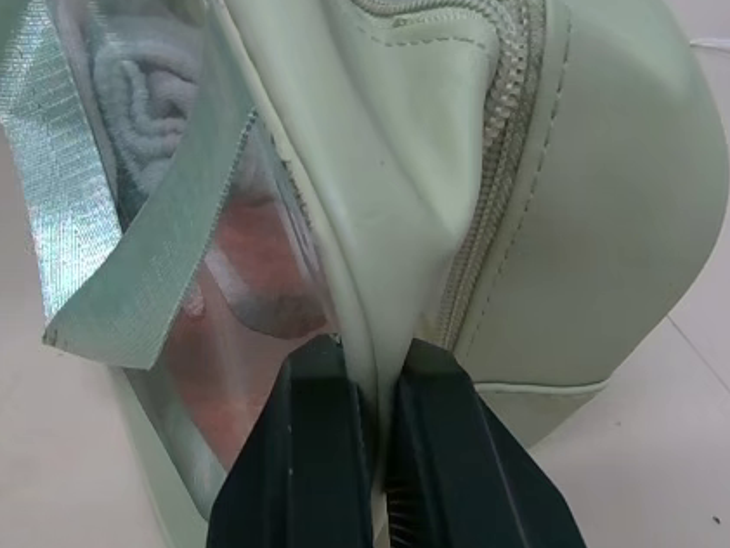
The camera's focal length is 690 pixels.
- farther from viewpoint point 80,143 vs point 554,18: Point 80,143.
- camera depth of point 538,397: 15.2 centimetres.
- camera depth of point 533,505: 6.7 centimetres.
